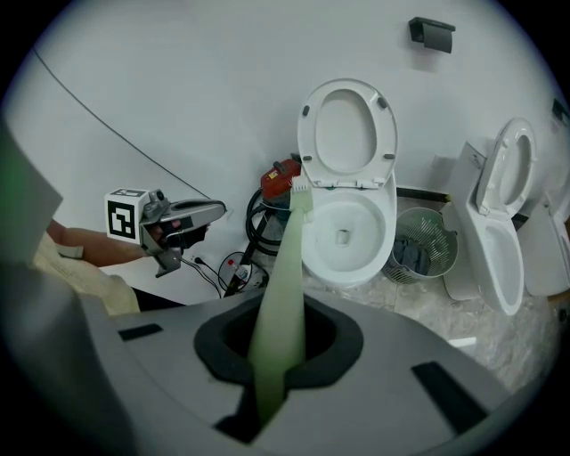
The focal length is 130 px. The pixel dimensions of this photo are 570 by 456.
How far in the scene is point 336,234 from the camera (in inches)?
28.15

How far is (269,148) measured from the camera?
37.44 inches

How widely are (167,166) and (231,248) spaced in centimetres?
59.9

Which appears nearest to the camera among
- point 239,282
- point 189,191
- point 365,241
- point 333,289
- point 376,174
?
point 376,174

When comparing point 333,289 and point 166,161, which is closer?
point 166,161

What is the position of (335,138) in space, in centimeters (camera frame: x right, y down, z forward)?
(19.7, -33.4, 45.0)

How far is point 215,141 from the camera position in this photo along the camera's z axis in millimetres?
671

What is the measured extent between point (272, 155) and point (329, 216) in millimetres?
686

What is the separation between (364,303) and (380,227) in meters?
0.453

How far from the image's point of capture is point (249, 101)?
68.7 centimetres

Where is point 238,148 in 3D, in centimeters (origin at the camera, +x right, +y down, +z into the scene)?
(-31.6, -52.6, 82.5)

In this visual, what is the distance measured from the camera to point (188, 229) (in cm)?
19.0

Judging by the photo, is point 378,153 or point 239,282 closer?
point 378,153

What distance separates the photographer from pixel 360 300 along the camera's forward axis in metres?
0.633

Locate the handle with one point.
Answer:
(283, 266)

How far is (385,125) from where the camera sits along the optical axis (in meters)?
0.324

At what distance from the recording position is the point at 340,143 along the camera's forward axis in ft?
1.503

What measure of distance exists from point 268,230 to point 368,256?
815 mm
